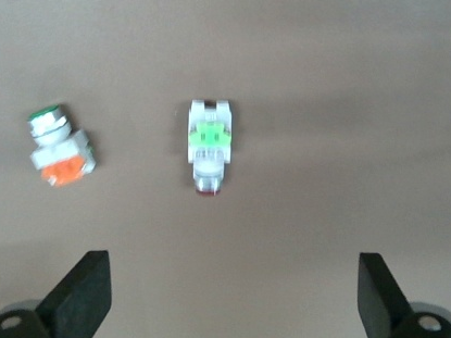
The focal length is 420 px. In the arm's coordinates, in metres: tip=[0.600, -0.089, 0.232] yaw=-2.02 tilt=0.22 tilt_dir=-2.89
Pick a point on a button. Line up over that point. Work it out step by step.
Button: pixel (210, 140)
Going straight down, the gripper lands at: (214, 130)
Offset right in the picture ≈ -0.004 m
Offset up in the picture ≈ -0.008 m
Picture right, in the arm's axes = (cos(yaw), sin(yaw)) = (cos(-2.02), sin(-2.02)) = (-0.434, -0.901)
Picture up, in the arm's axes = (-sin(yaw), cos(yaw)) = (0.901, -0.434)
Move = offset right × picture right + offset up × picture up = -0.004 × (-0.434, -0.901) + (-0.008) × (0.901, -0.434) = (-0.005, 0.007) m
Goal = tip + move = (0.600, -0.089) + (-0.005, 0.007) = (0.595, -0.082) m
Distance to move = √((-0.005)² + 0.007²) = 0.009 m
Lined up already (within 0.02 m)? 0.009 < 0.02, so yes
